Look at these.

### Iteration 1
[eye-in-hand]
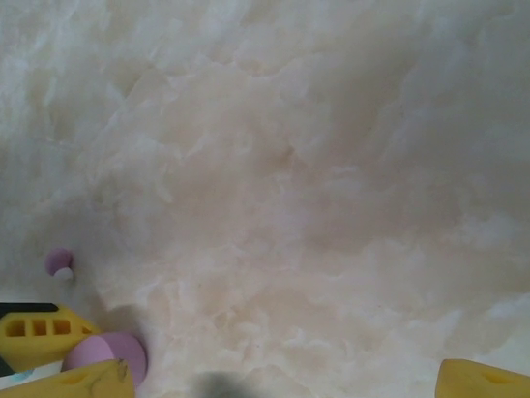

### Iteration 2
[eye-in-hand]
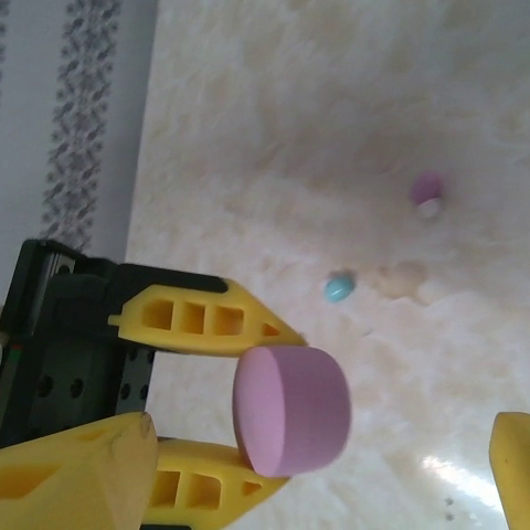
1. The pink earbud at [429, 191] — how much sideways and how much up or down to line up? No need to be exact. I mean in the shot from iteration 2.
6 centimetres right / 0 centimetres up
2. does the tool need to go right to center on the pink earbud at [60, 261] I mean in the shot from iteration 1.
no

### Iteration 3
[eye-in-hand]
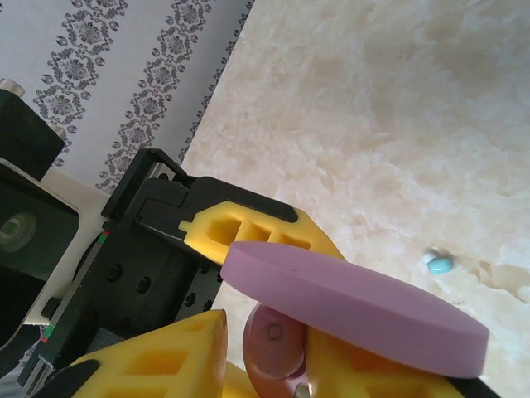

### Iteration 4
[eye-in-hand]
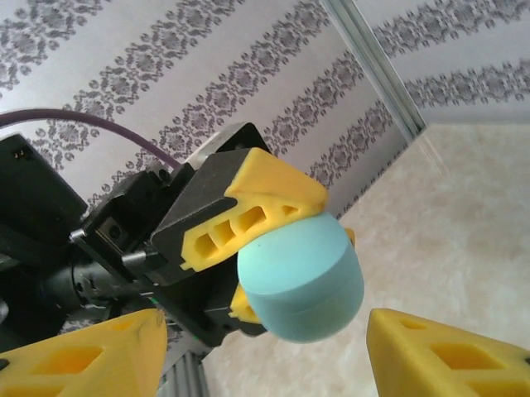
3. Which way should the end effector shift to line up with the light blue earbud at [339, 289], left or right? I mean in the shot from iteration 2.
right
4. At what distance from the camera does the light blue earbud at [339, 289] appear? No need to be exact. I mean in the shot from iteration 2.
30 centimetres
